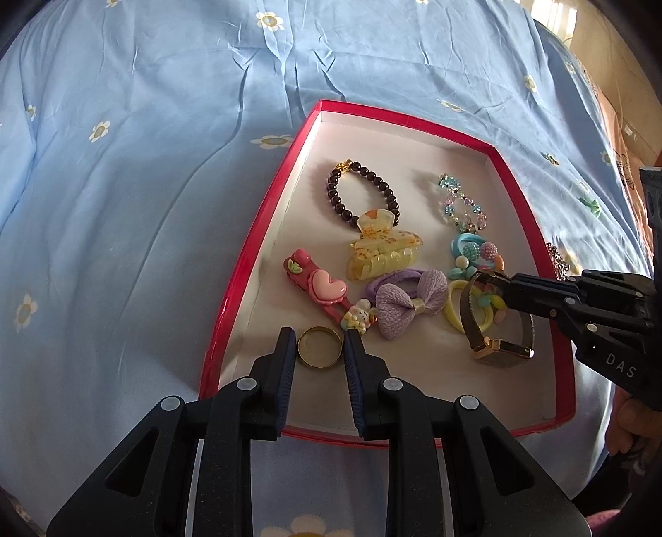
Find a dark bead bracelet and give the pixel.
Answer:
(360, 194)

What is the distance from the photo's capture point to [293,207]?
0.173 metres

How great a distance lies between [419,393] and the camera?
0.233 ft

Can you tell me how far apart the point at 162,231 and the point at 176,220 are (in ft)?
0.042

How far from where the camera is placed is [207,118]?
0.892ft

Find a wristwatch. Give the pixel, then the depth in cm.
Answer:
(502, 351), 10.7 cm

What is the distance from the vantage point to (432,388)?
116mm

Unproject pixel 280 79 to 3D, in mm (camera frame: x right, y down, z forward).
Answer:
(-59, -295, 307)

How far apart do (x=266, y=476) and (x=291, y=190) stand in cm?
18.0

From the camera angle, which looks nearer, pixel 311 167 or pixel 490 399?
pixel 490 399

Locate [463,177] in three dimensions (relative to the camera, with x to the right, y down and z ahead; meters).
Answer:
(0.146, -0.096, 0.217)

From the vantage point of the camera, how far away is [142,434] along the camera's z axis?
49 millimetres

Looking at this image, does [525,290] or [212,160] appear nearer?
[525,290]

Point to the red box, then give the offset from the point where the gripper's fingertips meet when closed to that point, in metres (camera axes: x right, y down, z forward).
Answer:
(265, 231), offset (-0.030, -0.057, 0.011)

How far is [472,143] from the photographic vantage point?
0.746ft

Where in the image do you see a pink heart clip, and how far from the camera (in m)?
(315,285), 0.130 m

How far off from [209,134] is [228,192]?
14.1 cm

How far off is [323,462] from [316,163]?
214 millimetres

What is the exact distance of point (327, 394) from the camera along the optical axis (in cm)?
11.3

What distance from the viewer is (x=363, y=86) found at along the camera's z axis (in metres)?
0.308

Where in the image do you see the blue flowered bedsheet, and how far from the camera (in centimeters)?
[124,186], 19.3 centimeters

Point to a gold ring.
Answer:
[320, 346]

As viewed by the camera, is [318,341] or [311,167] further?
[311,167]
